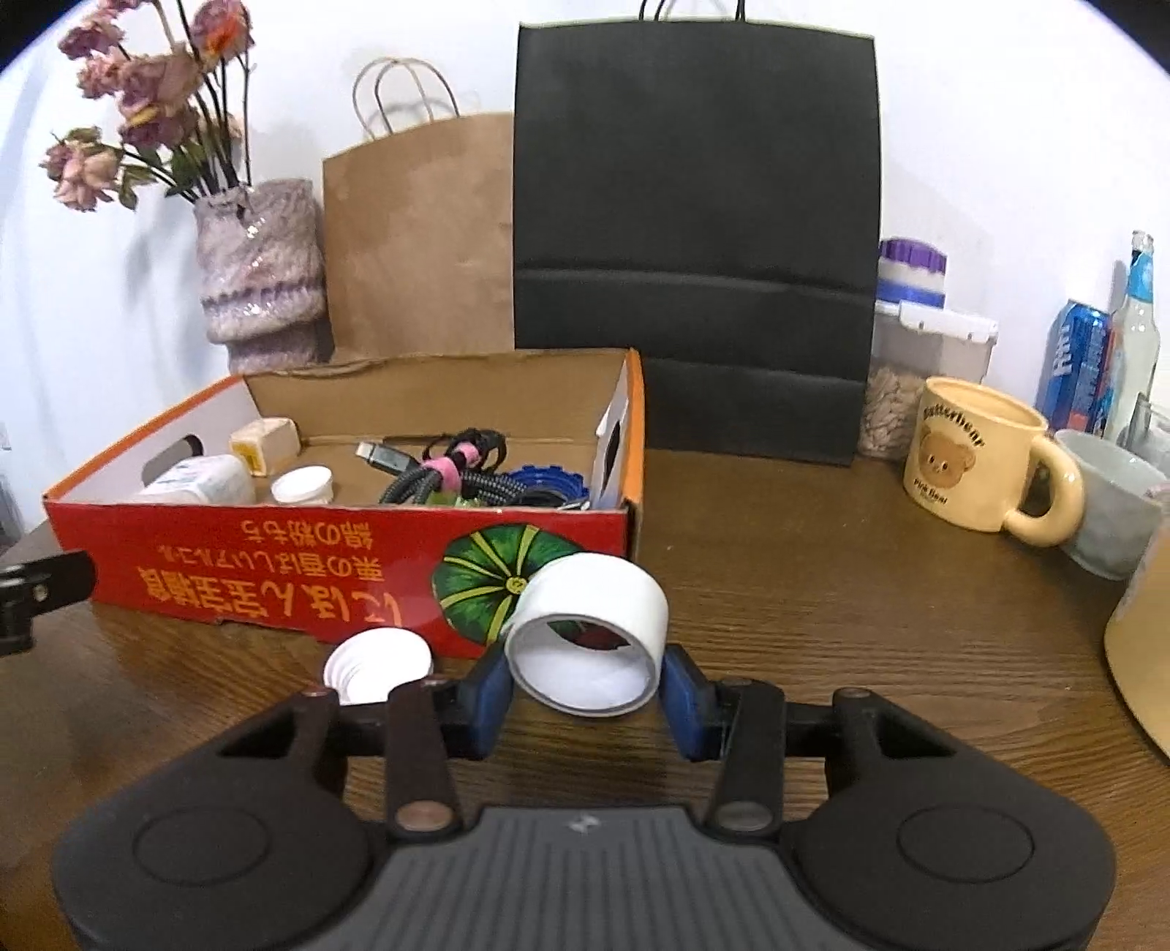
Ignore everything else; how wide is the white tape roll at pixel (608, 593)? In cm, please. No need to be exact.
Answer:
4cm, roughly.
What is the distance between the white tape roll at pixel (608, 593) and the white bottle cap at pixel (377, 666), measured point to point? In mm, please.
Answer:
I get 100mm.
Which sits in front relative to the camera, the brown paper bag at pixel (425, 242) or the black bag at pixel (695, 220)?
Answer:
The black bag is nearer.
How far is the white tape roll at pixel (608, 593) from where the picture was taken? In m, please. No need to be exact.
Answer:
Looks like 0.13m.
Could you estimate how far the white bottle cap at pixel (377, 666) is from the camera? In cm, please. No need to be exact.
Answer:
Looks like 18cm.
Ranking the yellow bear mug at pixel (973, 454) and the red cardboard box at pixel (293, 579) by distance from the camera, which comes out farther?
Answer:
It's the yellow bear mug.
